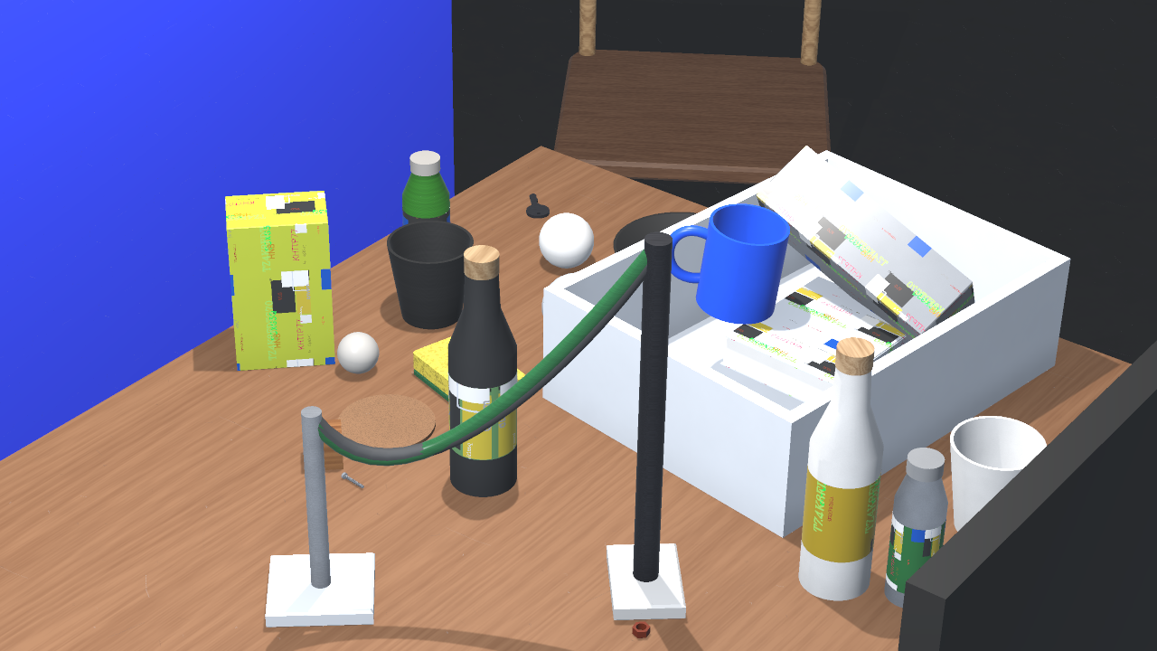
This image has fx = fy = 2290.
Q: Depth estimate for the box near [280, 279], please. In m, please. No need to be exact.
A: 2.1
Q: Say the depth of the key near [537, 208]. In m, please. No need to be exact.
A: 2.5
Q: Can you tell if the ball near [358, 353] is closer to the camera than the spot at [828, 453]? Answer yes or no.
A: no
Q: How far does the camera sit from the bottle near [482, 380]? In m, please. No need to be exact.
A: 2.0
